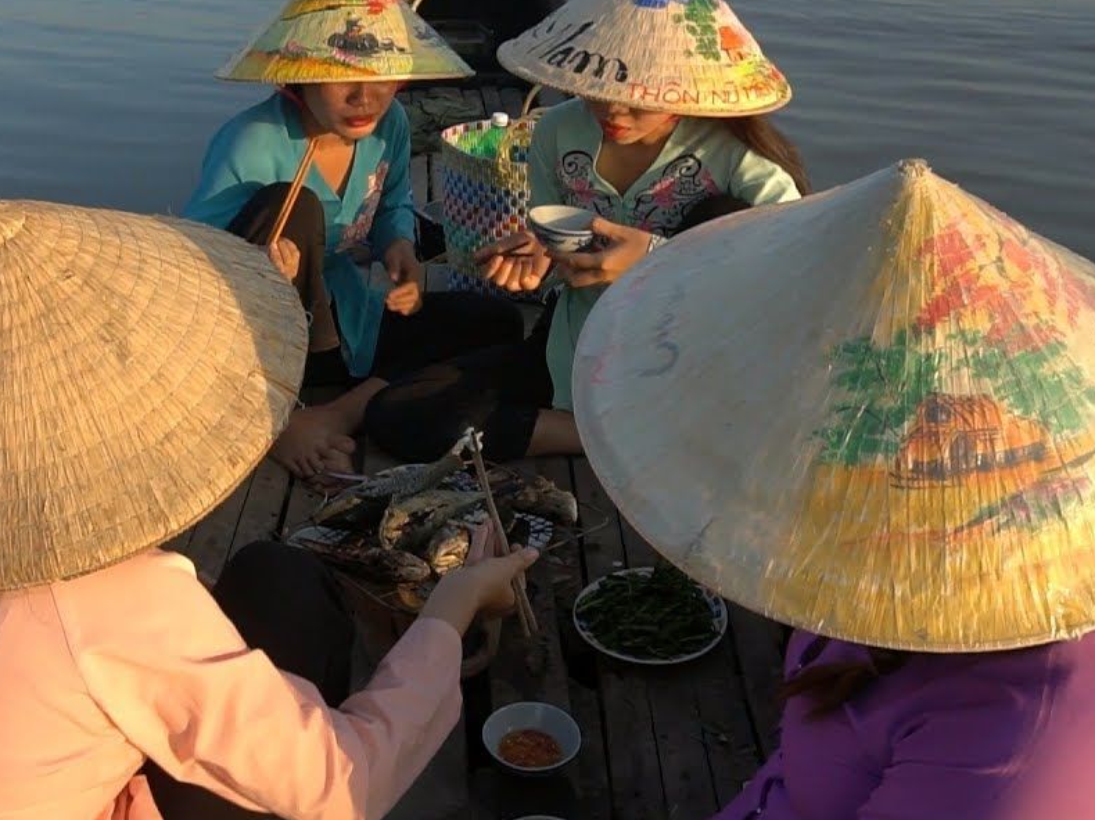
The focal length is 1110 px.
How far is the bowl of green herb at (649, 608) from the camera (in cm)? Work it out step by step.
Endpoints: (574, 627), (726, 606)
Actual span ≈ 34.3 cm
Span in pixels = sqrt((726 - 574)^2 + (627 - 606)^2) = 153 px
Distance = focal length * actual span / span in pixels = 1110 * 34.3 / 153 = 248.8 cm
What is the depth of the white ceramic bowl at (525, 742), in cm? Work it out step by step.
Endpoints: (481, 738), (582, 738)
Actual span ≈ 20.1 cm
Span in pixels = 582 - 481 = 101 px
Distance = focal length * actual span / span in pixels = 1110 * 20.1 / 101 = 220.9 cm
